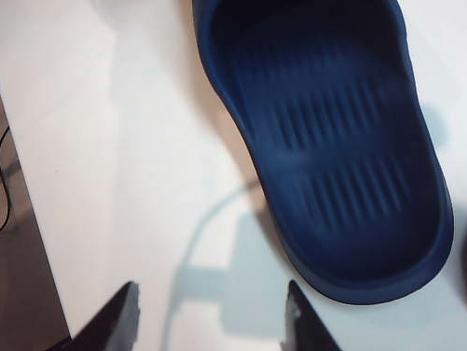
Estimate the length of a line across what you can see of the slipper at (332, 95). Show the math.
Physical size ≈ 9.5 cm
Opposite edges: (235, 120), (412, 75)
Size in pixels = sqrt((412 - 235)^2 + (120 - 75)^2) = 183 px
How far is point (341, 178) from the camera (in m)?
0.212
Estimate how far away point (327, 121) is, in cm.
22.3
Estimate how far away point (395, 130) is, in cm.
21.2
